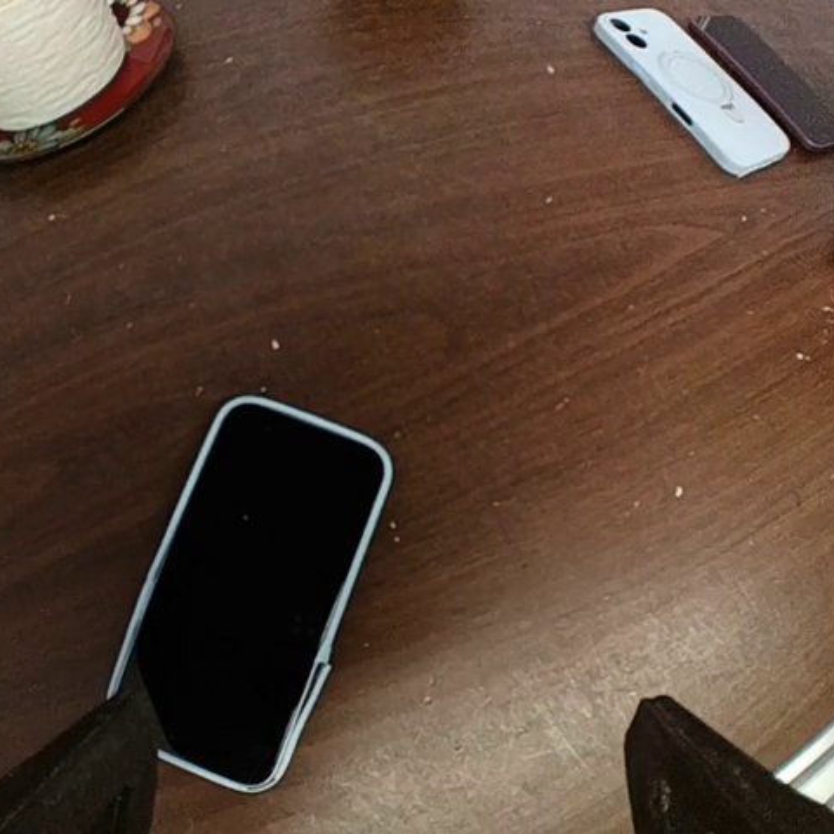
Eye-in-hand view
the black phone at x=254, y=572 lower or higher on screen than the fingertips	higher
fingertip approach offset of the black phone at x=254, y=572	113 mm
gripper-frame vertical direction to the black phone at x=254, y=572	down
